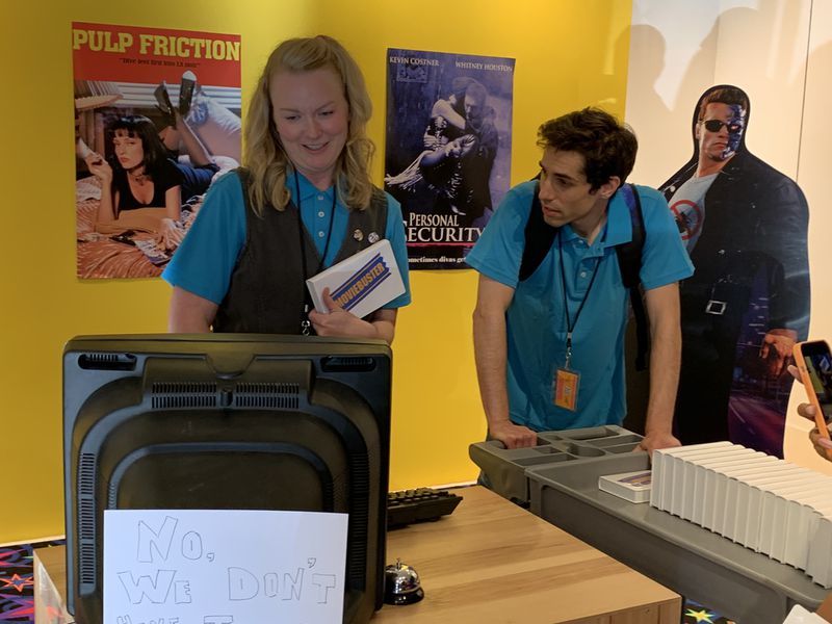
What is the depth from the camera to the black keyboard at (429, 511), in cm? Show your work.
Edge pixels: (386, 513), (462, 498)
True size parallel to the image plane ≈ 12.5 cm
Apparent size = √((462 - 386)² + (513 - 498)²) = 77 px
Focal length ≈ 850 px
Depth = focal length · true size / apparent size = 850 · 12.5 / 77 = 138.0 cm
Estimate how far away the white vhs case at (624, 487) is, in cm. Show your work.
Edge pixels: (598, 488), (651, 481)
True size parallel to the image plane ≈ 9.8 cm
Apparent size = √((651 - 598)² + (488 - 481)²) = 53 px
Depth = focal length · true size / apparent size = 850 · 9.8 / 53 = 157.2 cm
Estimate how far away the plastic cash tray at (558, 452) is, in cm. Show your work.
Edge pixels: (478, 482), (648, 456)
True size parallel to the image plane ≈ 35.0 cm
Apparent size = √((648 - 478)² + (482 - 456)²) = 172 px
Depth = focal length · true size / apparent size = 850 · 35.0 / 172 = 173.0 cm
